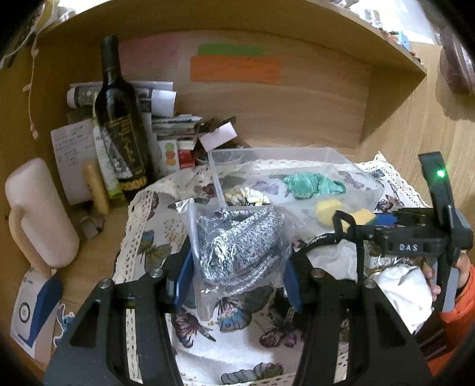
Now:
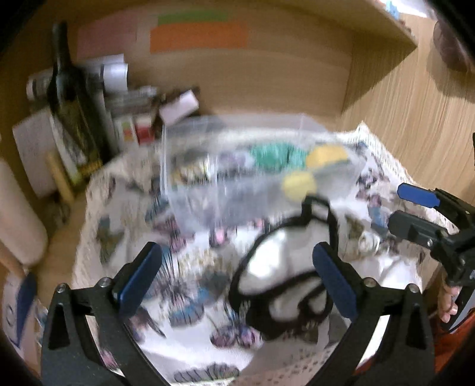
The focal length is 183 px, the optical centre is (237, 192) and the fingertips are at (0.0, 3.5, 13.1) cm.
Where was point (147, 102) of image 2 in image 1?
[192, 127]
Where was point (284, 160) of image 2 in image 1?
[315, 188]
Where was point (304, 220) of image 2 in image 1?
[335, 240]
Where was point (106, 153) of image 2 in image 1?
[150, 171]
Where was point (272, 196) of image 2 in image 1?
[305, 219]
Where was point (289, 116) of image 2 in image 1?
[317, 149]
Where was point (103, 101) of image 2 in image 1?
[150, 120]
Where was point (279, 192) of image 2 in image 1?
[311, 216]
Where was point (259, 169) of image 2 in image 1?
[293, 195]
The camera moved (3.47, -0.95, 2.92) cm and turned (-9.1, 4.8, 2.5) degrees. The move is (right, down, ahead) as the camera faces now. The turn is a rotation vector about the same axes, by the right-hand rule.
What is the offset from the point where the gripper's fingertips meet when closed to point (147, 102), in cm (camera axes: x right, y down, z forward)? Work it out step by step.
Same point in image 1: (192, 127)
Lens distortion: too large to triangulate
Depth: about 24.0 cm
Right of the camera: about -14.2 cm
Down from the camera: about -14.2 cm
From the fingertips = (right, down, depth) - fingertips = (-14.2, -14.2, 24.0) - (0.0, 3.5, 13.1) = (-14.2, -17.7, 10.9) cm
Between the fingers? no
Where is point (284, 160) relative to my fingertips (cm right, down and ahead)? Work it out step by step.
Same point in image 1: (315, 188)
Lens distortion: too large to triangulate
Depth: about 26.3 cm
Right of the camera: about 7.1 cm
Down from the camera: about -4.7 cm
From the fingertips = (right, down, depth) - fingertips = (7.1, -4.7, 26.3) - (0.0, 3.5, 13.1) = (7.1, -8.2, 13.2) cm
Between the fingers? no
